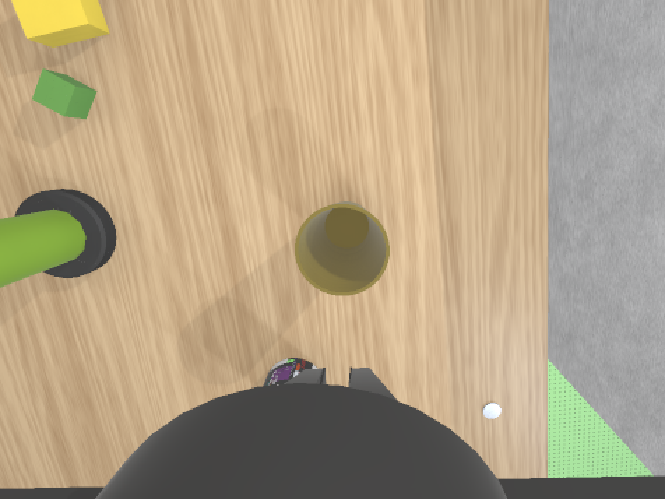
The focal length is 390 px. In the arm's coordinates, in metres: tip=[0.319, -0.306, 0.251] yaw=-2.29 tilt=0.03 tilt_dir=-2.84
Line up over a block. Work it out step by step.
Block: at (63, 94)
Going straight down, the gripper lands at: (354, 214)
Error right in the image ≈ -0.258 m
Error up in the image ≈ 0.117 m
Image right, in the arm's axes = (cos(yaw), sin(yaw)) = (cos(-2.29), sin(-2.29)) = (-0.659, -0.752)
Image up, in the arm's axes = (-sin(yaw), cos(yaw)) = (0.752, -0.659)
Move = error right × image right + error up × image up = -0.258 × (-0.659, -0.752) + 0.117 × (0.752, -0.659) = (0.258, 0.117) m
New position = tip + move = (0.319, -0.306) + (0.258, 0.117) = (0.577, -0.189) m
Distance to move = √(0.258² + 0.117²) = 0.283 m
Lined up to begin with (within 0.02 m)? 0.283 ≥ 0.02, so no
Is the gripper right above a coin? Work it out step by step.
Coin: at (492, 410)
Going straight down, the gripper lands at: (354, 214)
Error right in the image ≈ 0.162 m
Error up in the image ≈ -0.243 m
Image right, in the arm's axes = (cos(yaw), sin(yaw)) = (cos(-2.29), sin(-2.29)) = (-0.659, -0.752)
Image up, in the arm's axes = (-sin(yaw), cos(yaw)) = (0.752, -0.659)
Move = error right × image right + error up × image up = 0.162 × (-0.659, -0.752) + (-0.243) × (0.752, -0.659) = (-0.289, 0.038) m
New position = tip + move = (0.319, -0.306) + (-0.289, 0.038) = (0.030, -0.268) m
Distance to move = √((-0.289)² + 0.038²) = 0.291 m
Lined up (within 0.02 m)? 0.291 ≥ 0.02, so no
